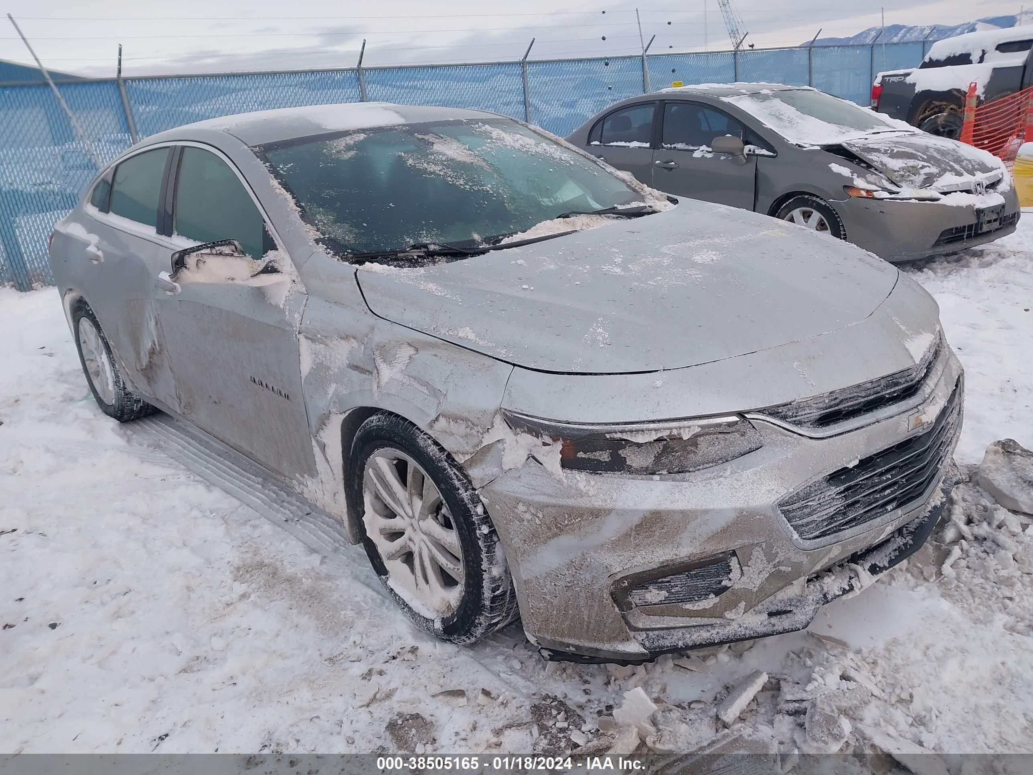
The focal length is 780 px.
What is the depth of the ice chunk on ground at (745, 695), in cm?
223.0
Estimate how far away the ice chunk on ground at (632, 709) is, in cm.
218.2
